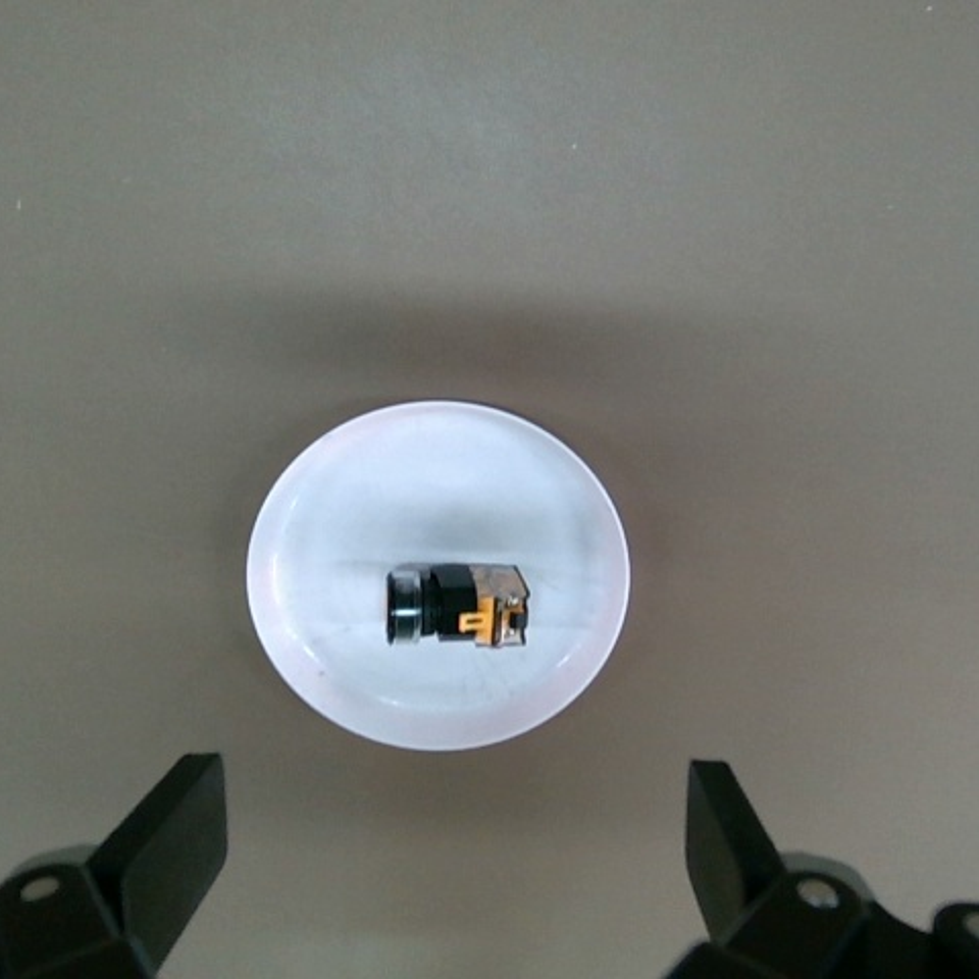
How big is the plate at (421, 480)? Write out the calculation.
Real size ≈ 18.5 cm
Edges: (247, 576), (629, 576)
Apparent size = 629 − 247 = 382 px
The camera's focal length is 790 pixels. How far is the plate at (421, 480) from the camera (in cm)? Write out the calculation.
Depth = focal length × real size ÷ apparent size = 790 × 18.5 ÷ 382 = 38.3 cm
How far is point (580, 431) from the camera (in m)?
0.384
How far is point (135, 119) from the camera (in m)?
0.332
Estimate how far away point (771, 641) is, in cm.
42.4
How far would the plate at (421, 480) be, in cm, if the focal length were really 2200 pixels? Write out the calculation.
Depth = focal length × real size ÷ apparent size = 2200 × 18.5 ÷ 382 = 106.5 cm
